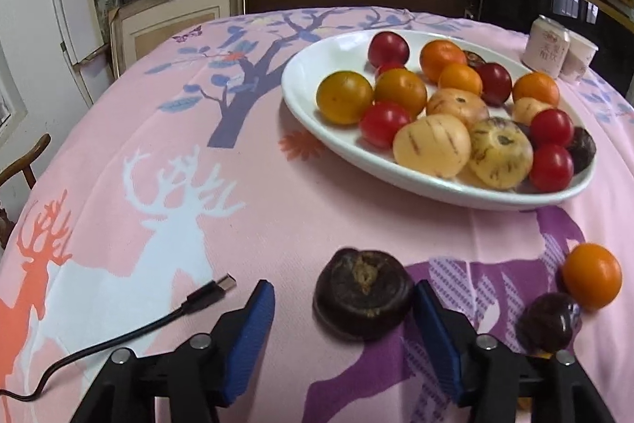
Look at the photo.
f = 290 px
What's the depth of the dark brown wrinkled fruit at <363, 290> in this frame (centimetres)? 10.6 centimeters
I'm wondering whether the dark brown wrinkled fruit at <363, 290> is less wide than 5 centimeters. Yes
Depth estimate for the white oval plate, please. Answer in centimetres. 24.1 centimeters
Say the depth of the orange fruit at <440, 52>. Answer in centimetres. 21.2 centimeters
